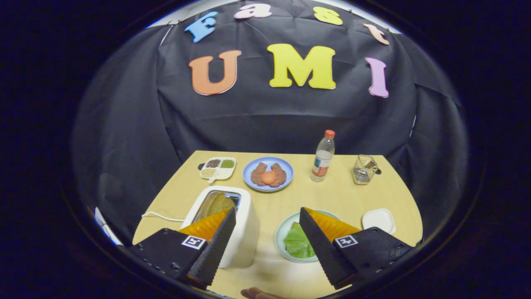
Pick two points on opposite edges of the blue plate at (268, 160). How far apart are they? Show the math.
True span ~ 20.8 cm
Edges: (243, 174), (293, 174)
Apparent span = 293 - 243 = 50 px
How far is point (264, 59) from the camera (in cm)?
53.5
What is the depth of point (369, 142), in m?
0.74
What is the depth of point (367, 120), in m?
0.66
